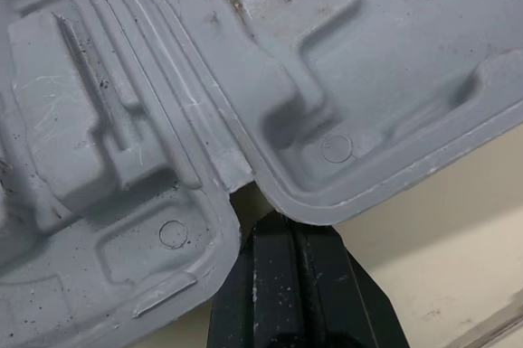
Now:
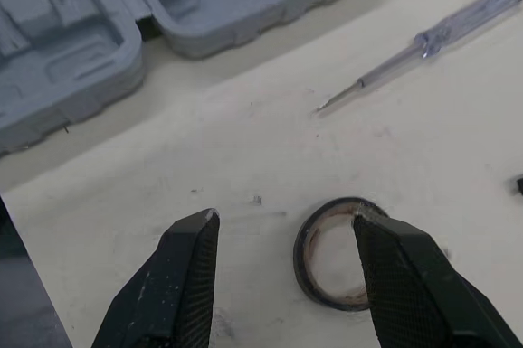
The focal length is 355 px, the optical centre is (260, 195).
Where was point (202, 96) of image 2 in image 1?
hidden
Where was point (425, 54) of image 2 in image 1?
out of view
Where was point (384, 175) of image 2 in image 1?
out of view
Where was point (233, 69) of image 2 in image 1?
[378, 244]
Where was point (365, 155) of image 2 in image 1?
out of view
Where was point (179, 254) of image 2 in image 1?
on the gripper
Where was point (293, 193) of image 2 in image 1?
out of view
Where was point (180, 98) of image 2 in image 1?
hidden
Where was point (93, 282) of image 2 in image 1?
out of view
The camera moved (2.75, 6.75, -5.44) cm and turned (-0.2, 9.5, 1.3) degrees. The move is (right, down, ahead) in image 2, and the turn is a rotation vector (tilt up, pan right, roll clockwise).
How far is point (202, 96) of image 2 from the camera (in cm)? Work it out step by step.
Match in image 1: hidden, so can't triangulate
Depth by eye ≈ 14.9 cm
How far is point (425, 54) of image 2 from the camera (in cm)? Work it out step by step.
Match in image 1: out of view, so can't triangulate
Depth by eye ≈ 16.2 cm
